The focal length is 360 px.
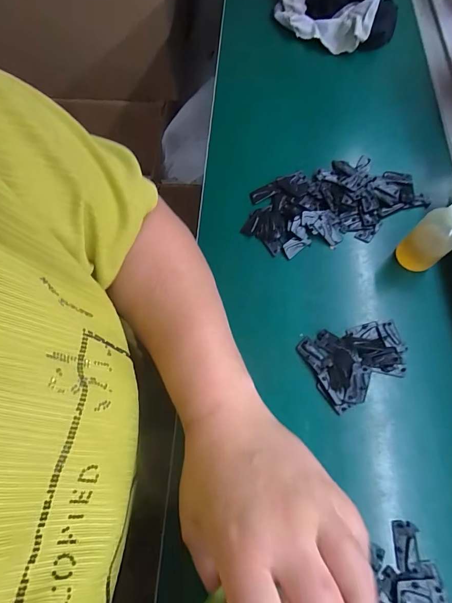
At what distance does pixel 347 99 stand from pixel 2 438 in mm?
610

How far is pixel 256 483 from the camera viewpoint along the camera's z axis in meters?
0.209

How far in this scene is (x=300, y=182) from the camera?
40.0 centimetres

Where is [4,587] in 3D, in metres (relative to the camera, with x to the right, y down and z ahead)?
(-0.100, 0.127, 0.171)

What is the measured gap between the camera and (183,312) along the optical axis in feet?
0.885

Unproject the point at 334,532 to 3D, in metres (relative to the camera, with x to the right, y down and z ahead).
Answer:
(0.056, 0.119, 0.195)

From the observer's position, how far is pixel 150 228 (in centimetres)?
28.6

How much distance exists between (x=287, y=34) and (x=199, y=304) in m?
0.475

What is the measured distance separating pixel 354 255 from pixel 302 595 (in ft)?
0.954

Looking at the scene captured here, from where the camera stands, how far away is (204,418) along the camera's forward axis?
0.790 feet

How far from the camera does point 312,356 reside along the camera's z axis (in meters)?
0.340

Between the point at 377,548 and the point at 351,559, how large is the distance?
0.431ft

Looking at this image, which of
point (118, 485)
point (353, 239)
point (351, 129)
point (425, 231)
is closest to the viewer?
point (118, 485)

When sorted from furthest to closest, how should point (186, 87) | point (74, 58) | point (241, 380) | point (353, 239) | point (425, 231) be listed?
1. point (186, 87)
2. point (74, 58)
3. point (353, 239)
4. point (425, 231)
5. point (241, 380)

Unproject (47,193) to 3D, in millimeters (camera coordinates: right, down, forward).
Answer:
(-102, -62, 197)

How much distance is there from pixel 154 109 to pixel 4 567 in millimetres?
971

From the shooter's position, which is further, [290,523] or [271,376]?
[271,376]

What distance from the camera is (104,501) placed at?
211mm

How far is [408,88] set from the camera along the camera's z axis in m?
0.511

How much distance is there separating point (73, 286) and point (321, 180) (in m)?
0.299

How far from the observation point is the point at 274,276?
373 millimetres

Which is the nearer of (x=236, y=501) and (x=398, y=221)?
(x=236, y=501)

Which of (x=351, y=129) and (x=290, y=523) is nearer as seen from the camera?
(x=290, y=523)
